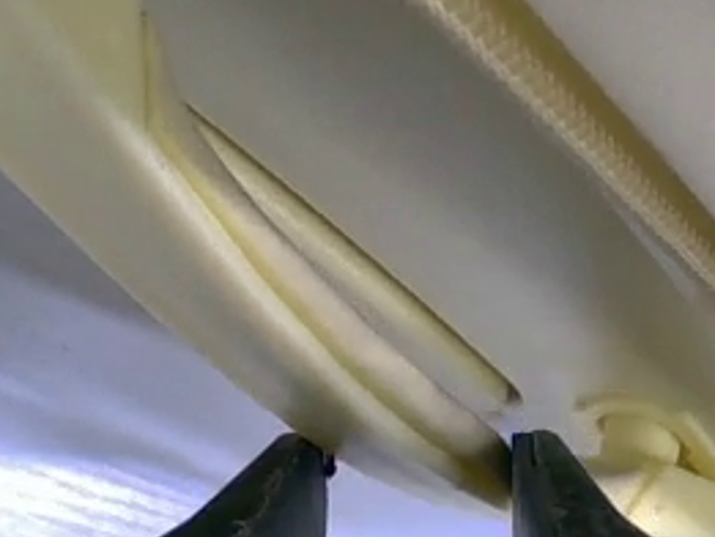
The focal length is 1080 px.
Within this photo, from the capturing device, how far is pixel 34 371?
0.195 m

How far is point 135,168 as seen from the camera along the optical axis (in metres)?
0.114

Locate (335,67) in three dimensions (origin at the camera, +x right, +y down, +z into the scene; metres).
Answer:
(-0.002, -0.021, 0.117)

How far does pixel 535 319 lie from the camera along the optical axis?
15.3 cm

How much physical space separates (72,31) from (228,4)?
0.053 feet

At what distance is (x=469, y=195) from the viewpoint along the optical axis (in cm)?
13.1

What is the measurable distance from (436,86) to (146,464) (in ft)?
0.403

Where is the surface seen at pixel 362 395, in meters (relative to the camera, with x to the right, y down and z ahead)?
(0.001, 0.017, 0.142)

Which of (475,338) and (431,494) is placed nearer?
(431,494)

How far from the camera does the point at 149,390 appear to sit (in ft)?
0.678

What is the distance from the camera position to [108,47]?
107 millimetres

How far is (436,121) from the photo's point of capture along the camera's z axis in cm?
12.1

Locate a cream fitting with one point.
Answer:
(669, 467)

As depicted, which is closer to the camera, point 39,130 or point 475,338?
point 39,130

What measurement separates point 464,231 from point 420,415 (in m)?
0.027

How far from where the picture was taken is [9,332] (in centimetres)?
19.1

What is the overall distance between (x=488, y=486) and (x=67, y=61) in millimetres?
83
